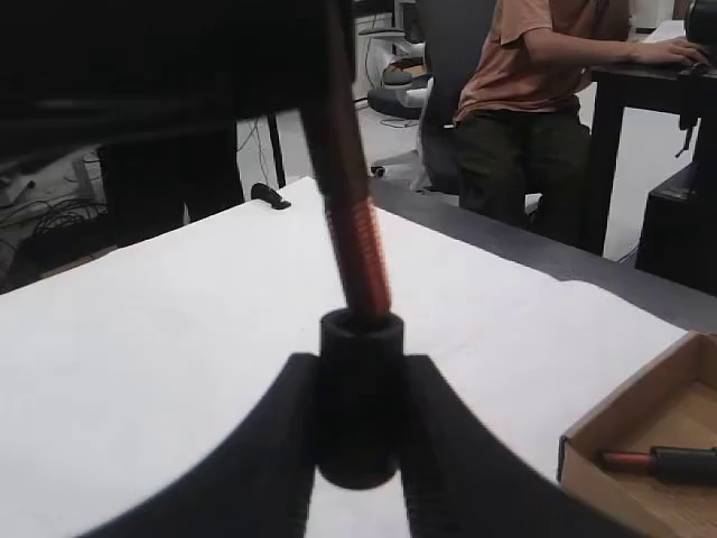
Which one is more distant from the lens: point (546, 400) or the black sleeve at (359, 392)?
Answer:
point (546, 400)
